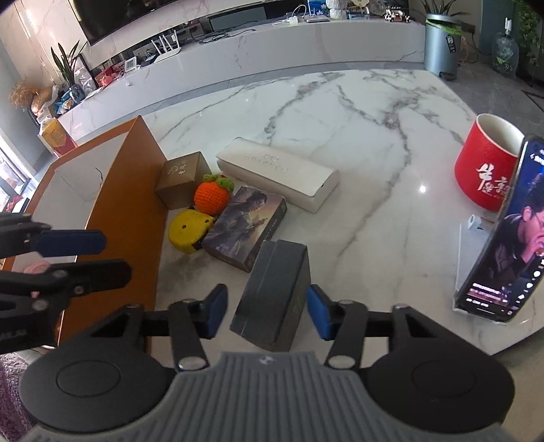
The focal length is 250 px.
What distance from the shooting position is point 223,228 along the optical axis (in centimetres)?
26.5

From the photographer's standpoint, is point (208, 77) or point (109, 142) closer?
point (109, 142)

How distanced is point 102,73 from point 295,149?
7.261 ft

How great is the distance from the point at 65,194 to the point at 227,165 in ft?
1.018

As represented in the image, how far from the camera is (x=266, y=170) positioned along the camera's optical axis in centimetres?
29.3

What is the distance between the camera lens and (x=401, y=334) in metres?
0.066

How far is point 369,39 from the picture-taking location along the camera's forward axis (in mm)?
1250

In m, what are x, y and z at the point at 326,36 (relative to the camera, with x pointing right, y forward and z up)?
(0.367, 1.267, 1.245)

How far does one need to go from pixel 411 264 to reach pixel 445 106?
34.6cm

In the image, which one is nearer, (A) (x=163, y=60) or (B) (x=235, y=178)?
(B) (x=235, y=178)

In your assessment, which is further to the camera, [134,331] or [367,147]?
[367,147]

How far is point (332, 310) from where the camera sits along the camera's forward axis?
9.4cm

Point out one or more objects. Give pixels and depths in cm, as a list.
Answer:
- dark grey box (273, 293): 14.6 cm
- orange-rimmed white bin (132, 203): 25.1 cm

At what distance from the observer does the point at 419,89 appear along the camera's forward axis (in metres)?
0.392

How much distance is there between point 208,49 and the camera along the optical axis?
134.0 centimetres

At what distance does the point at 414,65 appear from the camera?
129.9 centimetres

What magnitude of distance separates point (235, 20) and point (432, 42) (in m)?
1.375

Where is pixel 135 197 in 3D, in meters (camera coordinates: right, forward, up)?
(-0.151, 0.258, 0.037)
